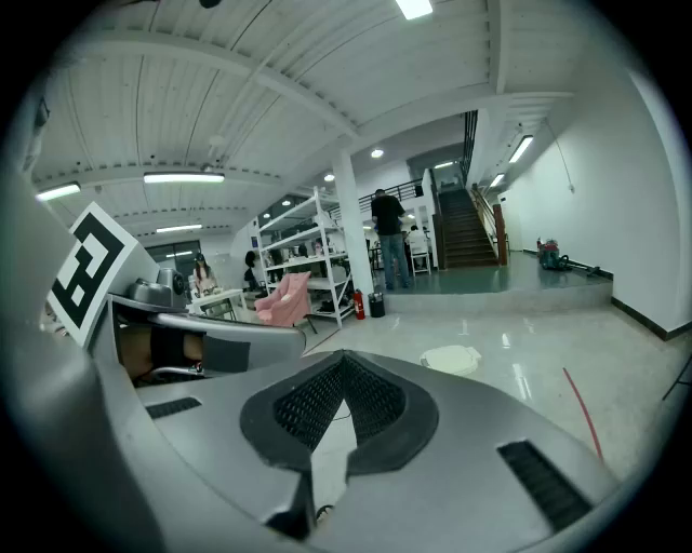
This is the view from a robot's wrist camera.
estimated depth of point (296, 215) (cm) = 265
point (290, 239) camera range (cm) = 250
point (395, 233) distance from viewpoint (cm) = 250
